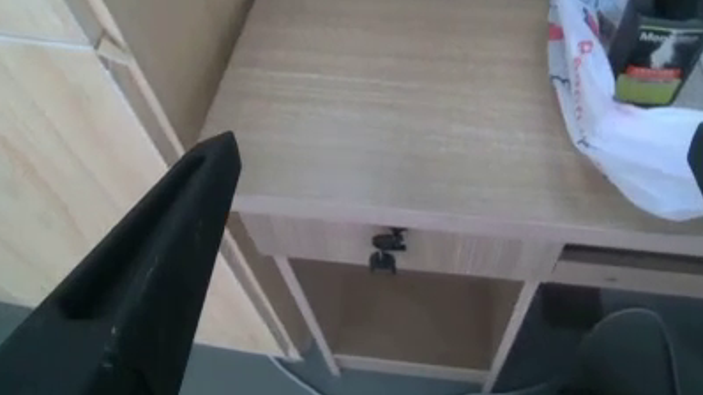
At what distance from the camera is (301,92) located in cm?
52.6

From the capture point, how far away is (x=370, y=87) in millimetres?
523

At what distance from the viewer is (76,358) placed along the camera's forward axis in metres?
0.08

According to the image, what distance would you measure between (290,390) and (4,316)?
61.0cm

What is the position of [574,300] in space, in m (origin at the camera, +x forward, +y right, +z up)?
(1.123, 0.431, -0.202)

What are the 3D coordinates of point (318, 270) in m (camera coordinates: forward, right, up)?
(0.822, -0.045, -0.101)

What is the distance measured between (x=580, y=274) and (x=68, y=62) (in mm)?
462

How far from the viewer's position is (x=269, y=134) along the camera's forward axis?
50.2cm

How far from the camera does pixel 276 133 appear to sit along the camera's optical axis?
1.650 feet

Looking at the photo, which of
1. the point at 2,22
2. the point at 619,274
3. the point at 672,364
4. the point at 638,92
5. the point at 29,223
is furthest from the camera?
the point at 672,364

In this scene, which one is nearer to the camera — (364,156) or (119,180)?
(364,156)

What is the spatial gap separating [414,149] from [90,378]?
1.384ft

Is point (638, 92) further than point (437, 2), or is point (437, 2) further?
point (437, 2)

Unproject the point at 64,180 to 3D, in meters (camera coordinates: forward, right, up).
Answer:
(0.609, -0.283, 0.017)

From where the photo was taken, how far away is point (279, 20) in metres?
0.58

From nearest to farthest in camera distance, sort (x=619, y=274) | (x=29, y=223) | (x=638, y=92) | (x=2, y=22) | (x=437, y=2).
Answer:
(x=2, y=22)
(x=638, y=92)
(x=619, y=274)
(x=437, y=2)
(x=29, y=223)

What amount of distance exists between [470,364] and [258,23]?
66.1cm

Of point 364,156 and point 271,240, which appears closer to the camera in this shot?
point 364,156

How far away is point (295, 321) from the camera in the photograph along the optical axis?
3.310 feet

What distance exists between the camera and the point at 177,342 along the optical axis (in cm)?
10.1

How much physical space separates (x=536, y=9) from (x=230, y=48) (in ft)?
1.00

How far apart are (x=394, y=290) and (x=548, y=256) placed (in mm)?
541

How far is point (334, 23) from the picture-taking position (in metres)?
0.57
